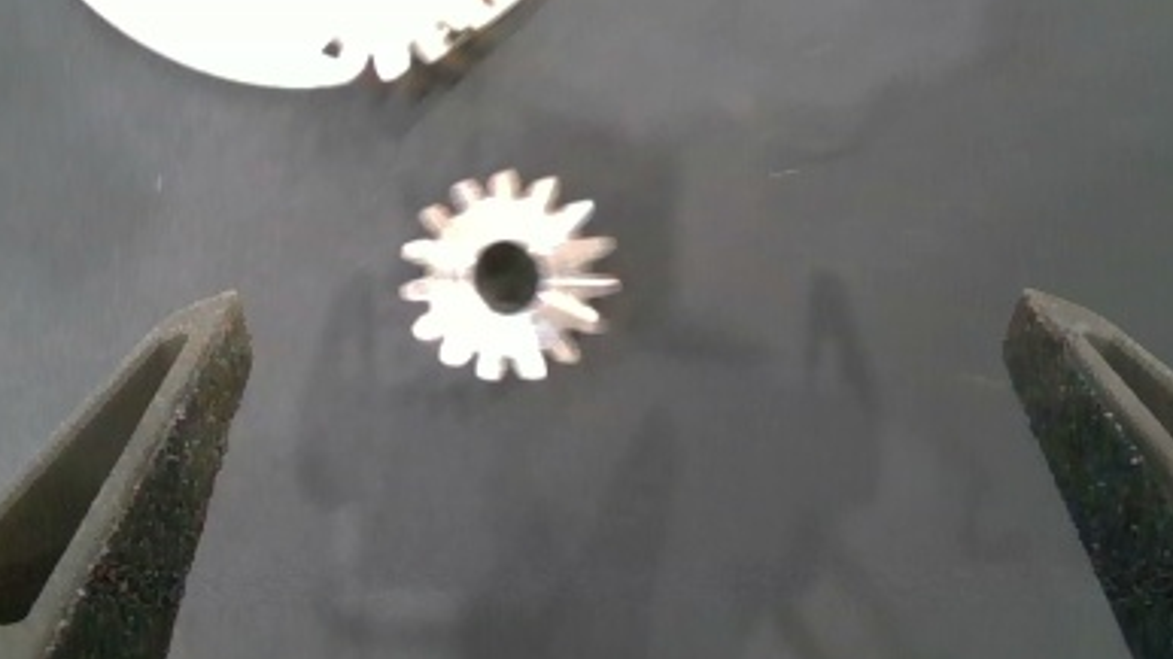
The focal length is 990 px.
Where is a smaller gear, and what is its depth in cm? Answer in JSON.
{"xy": [512, 286], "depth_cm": 20.4}
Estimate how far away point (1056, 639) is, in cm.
23.2
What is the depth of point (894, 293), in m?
0.218
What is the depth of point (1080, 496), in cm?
10.9
